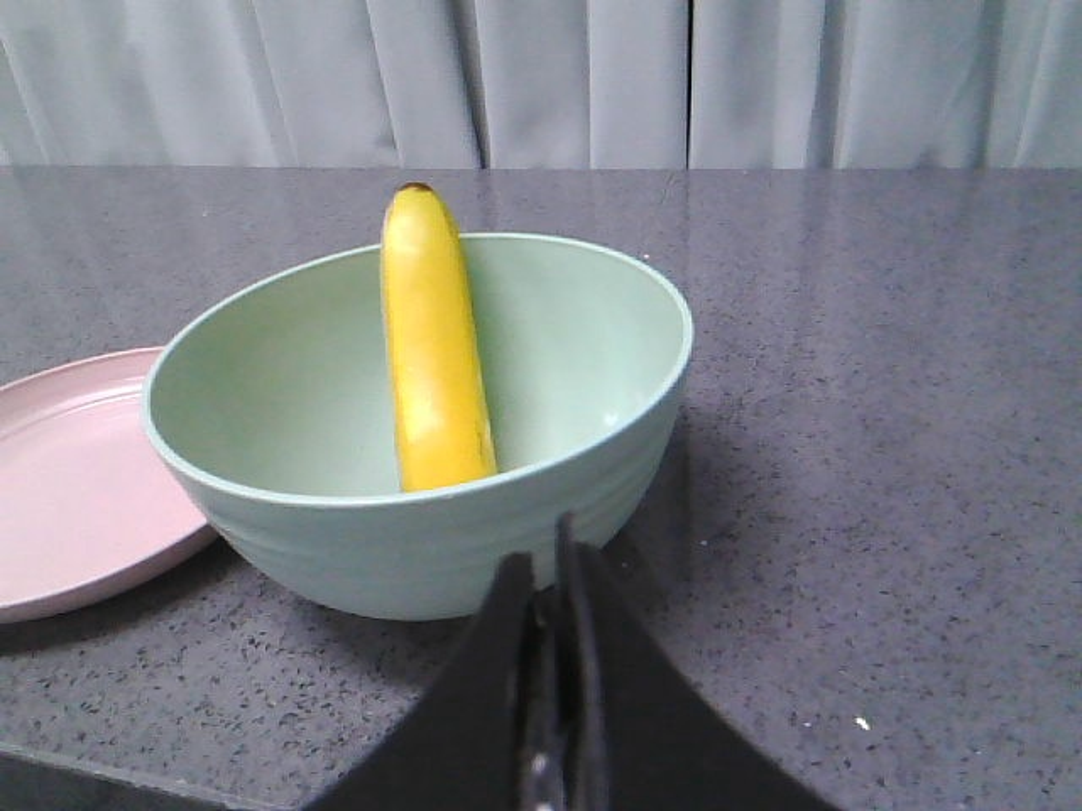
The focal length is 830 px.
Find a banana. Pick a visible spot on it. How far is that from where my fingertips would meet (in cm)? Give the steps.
Where the fingertips would meet: at (557, 614), depth ≈ 11.7 cm
Banana: at (442, 409), depth ≈ 32.1 cm
Ahead = object depth − fingertip depth = 32.1 − 11.7 = 20.4 cm
Right of the fingertips ≈ -3.9 cm
Down from the fingertips ≈ -2.3 cm
Total distance = √(ahead² + right² + down²) = √(20.4² + (-3.9)² + (-2.3)²) = 20.9 cm
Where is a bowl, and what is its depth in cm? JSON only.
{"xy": [267, 414], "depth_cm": 35.4}
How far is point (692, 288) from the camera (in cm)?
54.8
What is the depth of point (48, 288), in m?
0.64
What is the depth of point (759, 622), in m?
0.30
